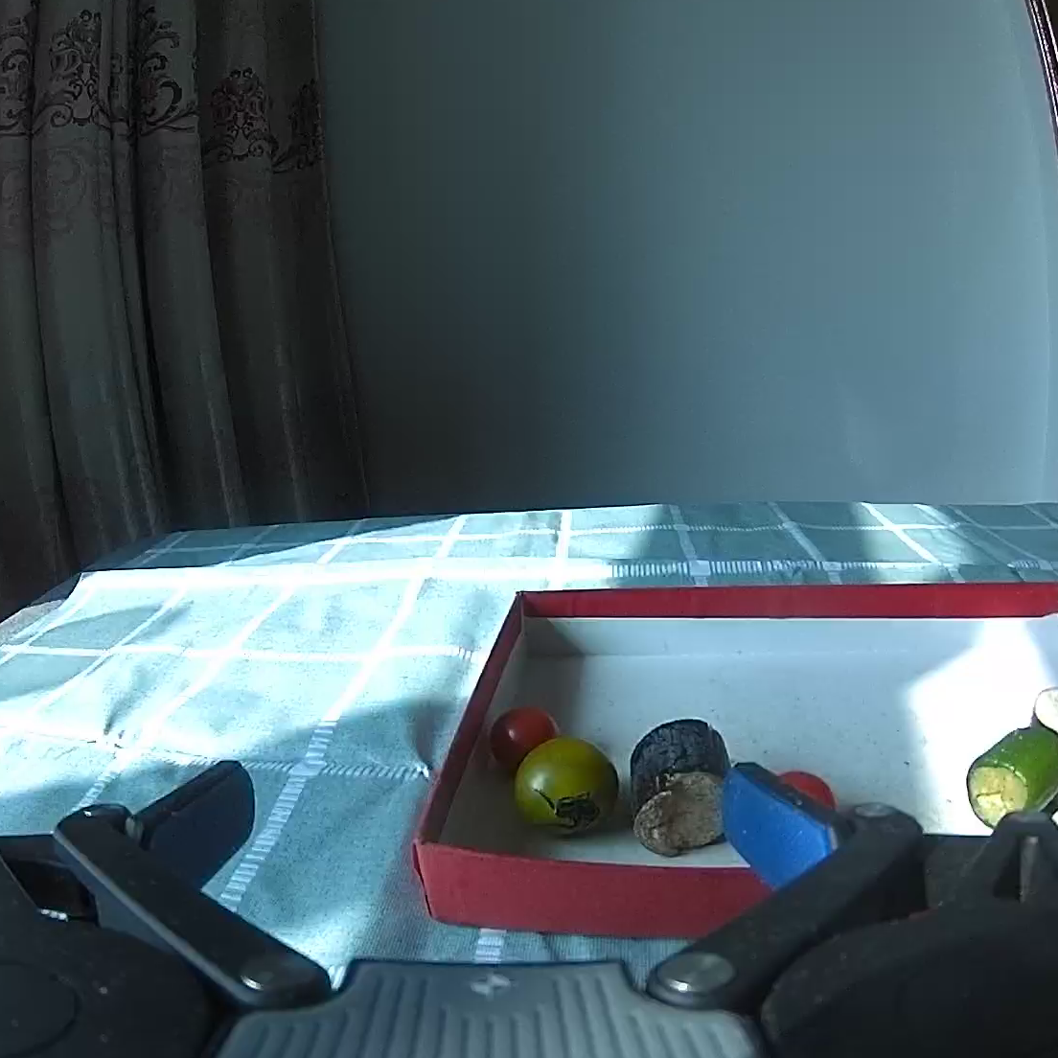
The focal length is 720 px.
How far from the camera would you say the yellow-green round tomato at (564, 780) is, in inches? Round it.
About 9 in.
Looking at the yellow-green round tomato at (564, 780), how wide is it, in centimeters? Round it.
About 3 cm.
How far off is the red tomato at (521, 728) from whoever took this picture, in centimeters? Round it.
About 26 cm.
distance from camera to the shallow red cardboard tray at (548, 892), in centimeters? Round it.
About 18 cm.
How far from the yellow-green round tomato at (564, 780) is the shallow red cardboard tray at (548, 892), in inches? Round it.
About 2 in.
